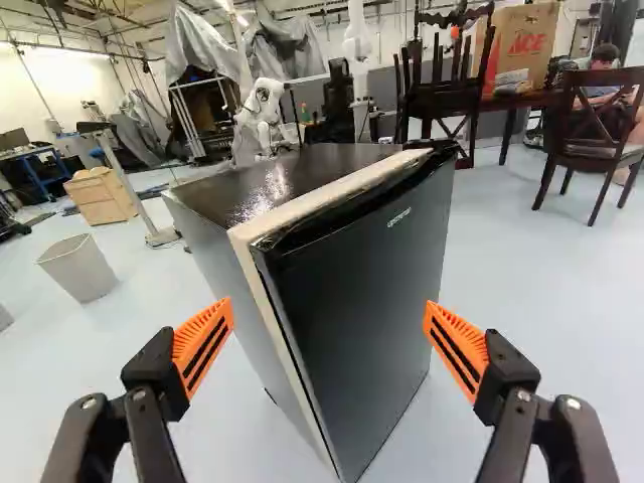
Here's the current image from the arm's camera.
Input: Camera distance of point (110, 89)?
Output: 5.755 m.
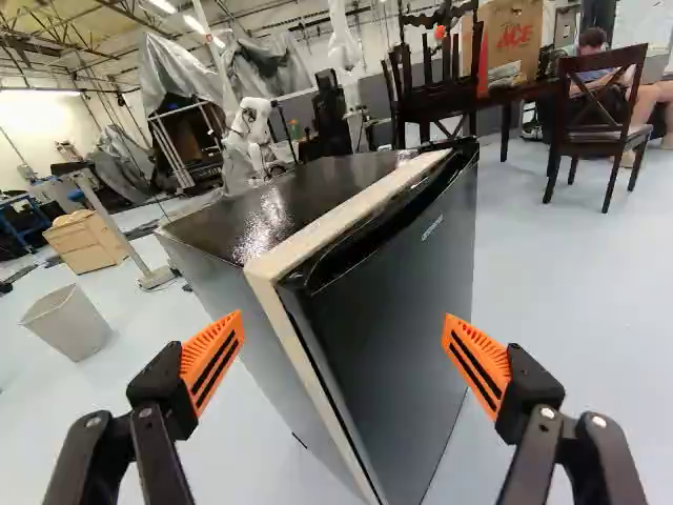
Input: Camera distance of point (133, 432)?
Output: 0.093 m.
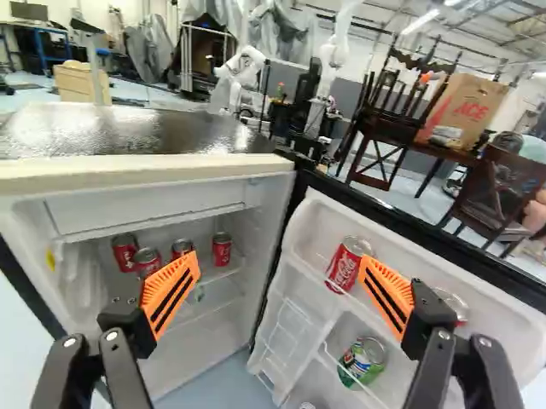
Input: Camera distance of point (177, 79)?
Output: 5.421 m.
